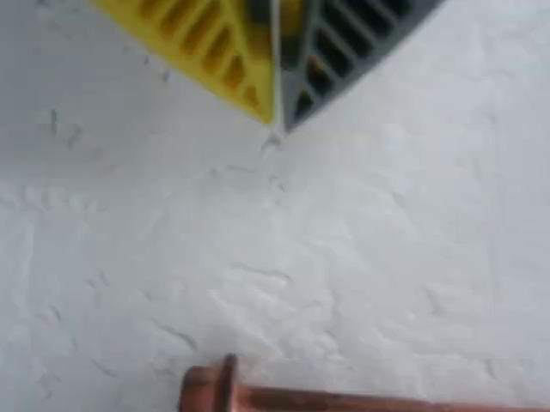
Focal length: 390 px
### From this vantage point, how far off is the spot at pixel [318, 387]? I need it in mm. Just the number.
139

### What's the distance between the spot at pixel [318, 387] and the spot at pixel [215, 173]? I need it in mm. Just the number.
86

### What distance separates the spot at pixel [219, 181] from the spot at pixel [227, 349]? I need it in mm. Just the number.
62

### 300 millimeters — is the spot at pixel [298, 339] closer than that to the camera?
Yes

